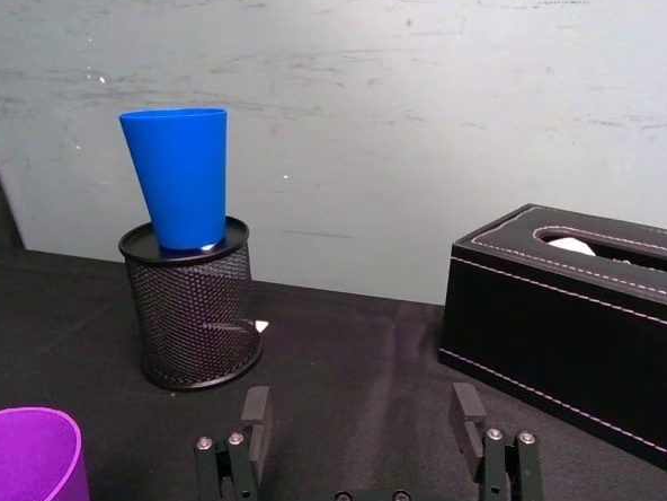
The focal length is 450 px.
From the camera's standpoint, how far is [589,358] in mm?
254

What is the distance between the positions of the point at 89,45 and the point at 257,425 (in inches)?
30.99

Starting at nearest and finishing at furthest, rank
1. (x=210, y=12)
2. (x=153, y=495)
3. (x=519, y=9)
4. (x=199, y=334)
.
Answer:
1. (x=153, y=495)
2. (x=199, y=334)
3. (x=519, y=9)
4. (x=210, y=12)

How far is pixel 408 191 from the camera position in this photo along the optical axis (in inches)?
25.58

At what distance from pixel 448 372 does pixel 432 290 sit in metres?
0.390

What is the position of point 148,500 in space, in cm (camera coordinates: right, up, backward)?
(-9.5, -12.8, -22.2)

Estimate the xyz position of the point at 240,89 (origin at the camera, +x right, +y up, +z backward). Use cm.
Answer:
(-14.0, 24.2, -66.8)

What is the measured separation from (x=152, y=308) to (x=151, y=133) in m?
0.108

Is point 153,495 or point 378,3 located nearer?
point 153,495

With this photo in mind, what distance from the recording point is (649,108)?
523mm

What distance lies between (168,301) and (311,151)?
1.448 ft

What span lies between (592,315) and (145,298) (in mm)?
264

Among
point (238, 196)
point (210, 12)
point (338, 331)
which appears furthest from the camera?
point (238, 196)

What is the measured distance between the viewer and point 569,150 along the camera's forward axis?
56.6cm

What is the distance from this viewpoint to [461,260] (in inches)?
11.46

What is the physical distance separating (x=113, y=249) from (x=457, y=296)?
78.2 cm

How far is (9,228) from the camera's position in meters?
0.918

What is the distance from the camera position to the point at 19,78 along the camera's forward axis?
786 mm

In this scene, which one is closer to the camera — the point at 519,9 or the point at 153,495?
the point at 153,495

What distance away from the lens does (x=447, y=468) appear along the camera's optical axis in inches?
9.49

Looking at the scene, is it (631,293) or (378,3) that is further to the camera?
(378,3)

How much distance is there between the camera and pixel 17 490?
0.170 m

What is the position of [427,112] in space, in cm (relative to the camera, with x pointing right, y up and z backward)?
(12.6, 18.6, -60.0)
